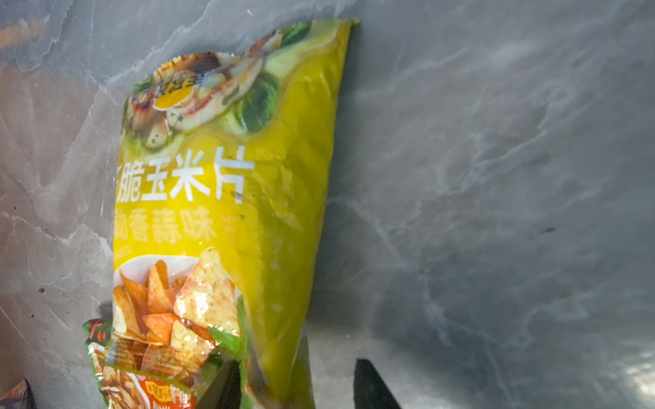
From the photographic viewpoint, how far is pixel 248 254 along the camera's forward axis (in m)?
0.086

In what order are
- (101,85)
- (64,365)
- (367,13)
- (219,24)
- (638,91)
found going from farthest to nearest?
1. (64,365)
2. (101,85)
3. (219,24)
4. (367,13)
5. (638,91)

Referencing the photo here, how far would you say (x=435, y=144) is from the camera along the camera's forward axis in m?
0.097

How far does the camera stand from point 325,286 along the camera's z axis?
11.7 centimetres

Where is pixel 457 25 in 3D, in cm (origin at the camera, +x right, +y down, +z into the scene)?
(3.8, -5.0, 9.3)

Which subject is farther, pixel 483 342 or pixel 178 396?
pixel 178 396

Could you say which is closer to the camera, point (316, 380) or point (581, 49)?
point (581, 49)

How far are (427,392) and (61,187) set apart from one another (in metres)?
0.302

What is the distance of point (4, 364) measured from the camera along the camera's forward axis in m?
0.340

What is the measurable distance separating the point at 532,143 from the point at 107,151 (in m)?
0.236

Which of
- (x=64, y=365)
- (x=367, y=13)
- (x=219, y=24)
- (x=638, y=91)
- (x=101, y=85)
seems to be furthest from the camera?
(x=64, y=365)

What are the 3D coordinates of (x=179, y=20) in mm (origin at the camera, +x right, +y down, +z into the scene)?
(-80, -93, 149)

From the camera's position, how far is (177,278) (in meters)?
0.102

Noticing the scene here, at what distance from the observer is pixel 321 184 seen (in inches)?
3.82

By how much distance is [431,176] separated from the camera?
0.322ft

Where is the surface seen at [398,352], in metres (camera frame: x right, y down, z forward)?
(0.024, 0.049, 0.105)

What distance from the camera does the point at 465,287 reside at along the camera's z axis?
3.75 inches

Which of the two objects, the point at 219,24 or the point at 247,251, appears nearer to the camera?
the point at 247,251

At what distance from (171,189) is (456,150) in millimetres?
95

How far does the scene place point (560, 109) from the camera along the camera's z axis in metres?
0.084

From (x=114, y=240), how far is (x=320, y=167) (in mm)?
94

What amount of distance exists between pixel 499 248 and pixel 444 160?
0.095 feet
